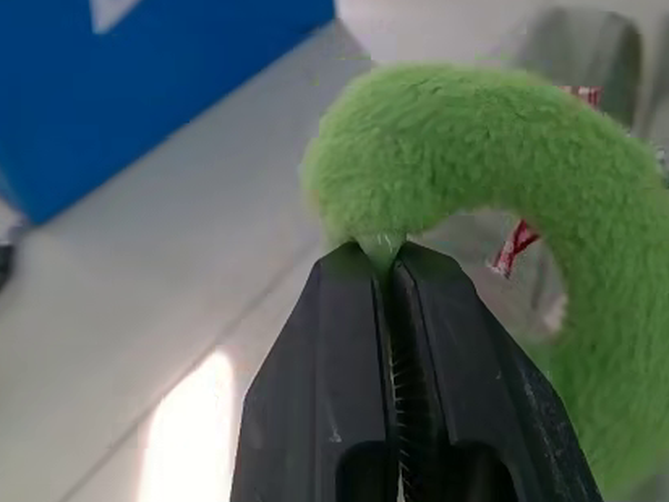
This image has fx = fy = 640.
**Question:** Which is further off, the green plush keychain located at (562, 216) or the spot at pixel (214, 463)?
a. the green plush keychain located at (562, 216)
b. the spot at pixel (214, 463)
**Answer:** b

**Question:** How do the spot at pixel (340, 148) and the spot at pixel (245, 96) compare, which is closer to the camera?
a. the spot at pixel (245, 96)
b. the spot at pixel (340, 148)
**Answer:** b

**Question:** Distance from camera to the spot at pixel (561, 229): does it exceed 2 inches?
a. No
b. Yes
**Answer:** b

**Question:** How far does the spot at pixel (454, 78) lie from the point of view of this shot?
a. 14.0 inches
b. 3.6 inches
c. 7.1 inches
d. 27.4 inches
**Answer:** b

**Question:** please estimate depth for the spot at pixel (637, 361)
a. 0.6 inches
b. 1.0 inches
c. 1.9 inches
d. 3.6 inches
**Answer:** d

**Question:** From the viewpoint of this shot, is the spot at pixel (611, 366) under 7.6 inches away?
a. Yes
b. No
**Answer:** a

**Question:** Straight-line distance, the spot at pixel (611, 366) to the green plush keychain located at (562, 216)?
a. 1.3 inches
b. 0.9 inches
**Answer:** b

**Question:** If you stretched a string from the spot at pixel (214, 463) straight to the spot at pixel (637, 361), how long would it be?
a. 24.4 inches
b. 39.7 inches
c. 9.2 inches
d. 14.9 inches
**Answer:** c

